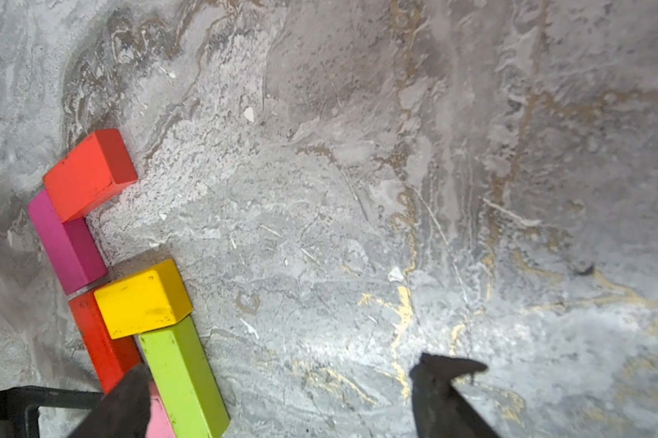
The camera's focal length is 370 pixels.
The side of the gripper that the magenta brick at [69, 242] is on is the left.
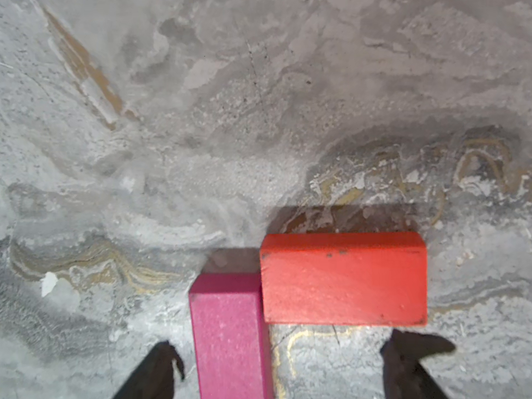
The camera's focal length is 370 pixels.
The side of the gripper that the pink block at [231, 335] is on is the left.
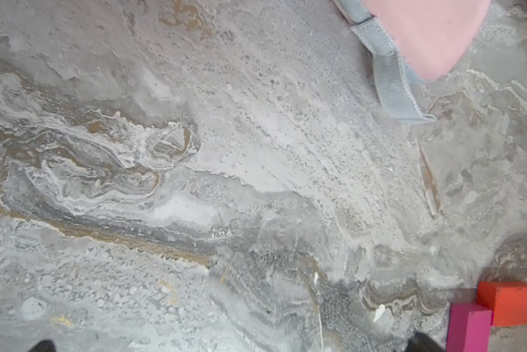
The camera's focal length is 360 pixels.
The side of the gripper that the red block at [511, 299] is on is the right.
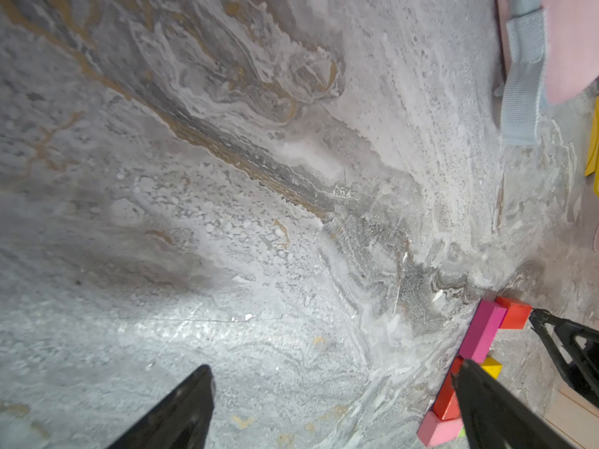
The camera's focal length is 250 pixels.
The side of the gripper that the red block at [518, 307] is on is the right.
